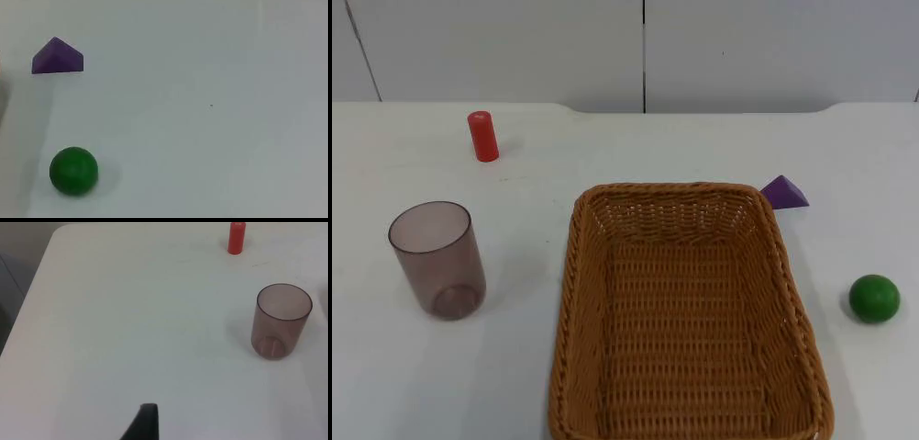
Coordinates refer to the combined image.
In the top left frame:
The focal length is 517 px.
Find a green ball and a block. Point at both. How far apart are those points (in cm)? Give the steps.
Green ball: pixel (72, 172), depth ≈ 44.7 cm
Block: pixel (56, 56), depth ≈ 57.3 cm
Difference in the image plane ≈ 12.8 cm
Depth difference = 57.3 − 44.7 = 12.6 cm
Distance = √(difference in the image plane² + depth difference²) = √(12.8² + 12.6²) = 18.0 cm
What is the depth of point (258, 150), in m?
0.50
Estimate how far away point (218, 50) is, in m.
0.60
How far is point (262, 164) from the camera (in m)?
0.49
